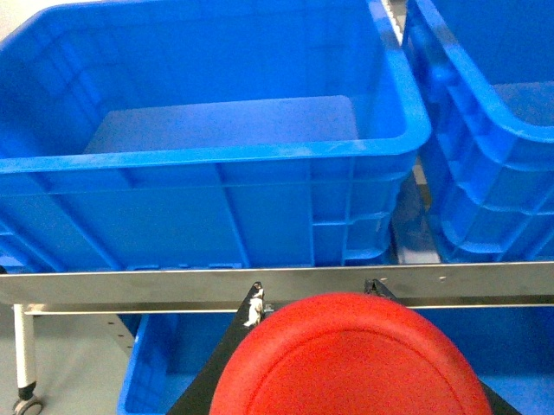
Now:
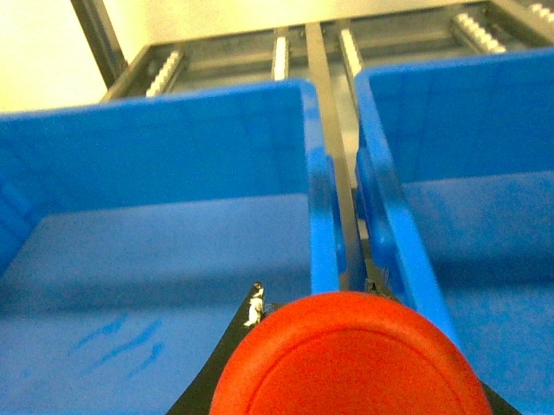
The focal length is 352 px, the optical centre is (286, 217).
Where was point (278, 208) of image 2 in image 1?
[322, 106]
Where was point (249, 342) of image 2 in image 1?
on the gripper
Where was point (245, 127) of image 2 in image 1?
[305, 23]
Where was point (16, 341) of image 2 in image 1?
hidden
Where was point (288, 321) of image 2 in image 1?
on the gripper
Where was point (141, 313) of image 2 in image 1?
hidden
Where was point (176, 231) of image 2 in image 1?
[232, 122]
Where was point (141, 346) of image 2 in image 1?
hidden
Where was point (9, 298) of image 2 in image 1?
hidden
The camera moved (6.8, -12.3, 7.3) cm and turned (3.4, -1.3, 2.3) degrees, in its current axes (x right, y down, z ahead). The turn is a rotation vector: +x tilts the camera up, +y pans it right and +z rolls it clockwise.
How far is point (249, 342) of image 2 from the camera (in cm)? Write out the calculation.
Match in image 1: it moves with the camera, so can't triangulate
Estimated depth ≈ 6.8 cm
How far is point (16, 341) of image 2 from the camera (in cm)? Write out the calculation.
Match in image 1: hidden, so can't triangulate
Estimated depth ≈ 37.4 cm
